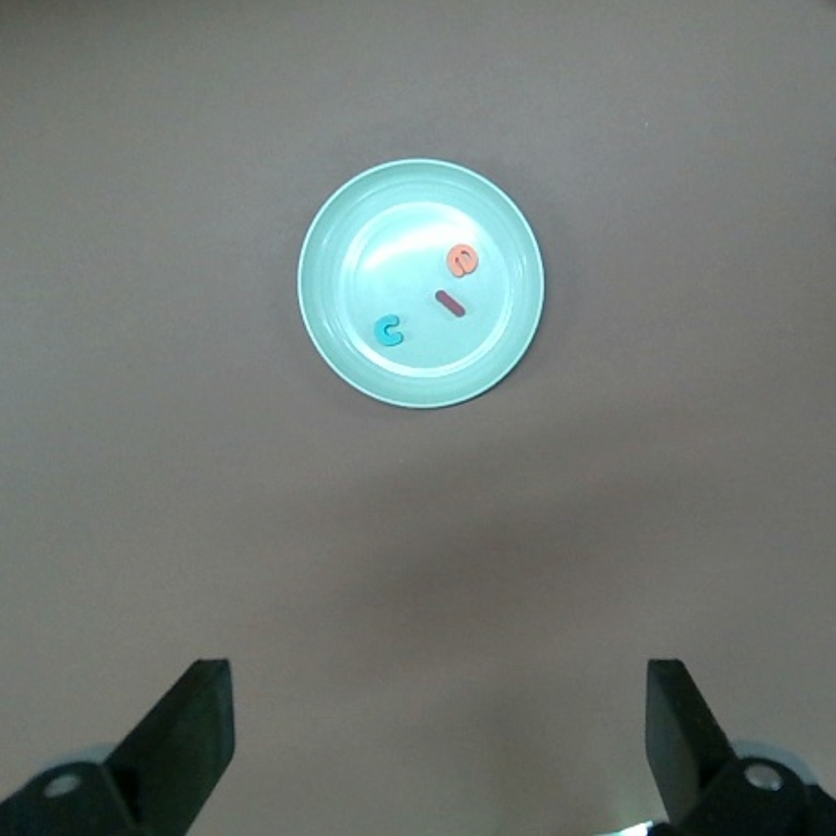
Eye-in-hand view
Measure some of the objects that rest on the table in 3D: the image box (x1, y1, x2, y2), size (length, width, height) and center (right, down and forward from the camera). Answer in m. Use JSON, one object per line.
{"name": "blue plate", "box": [297, 160, 544, 408], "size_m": [0.194, 0.192, 0.020], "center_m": [0.004, -0.109, 0.580]}

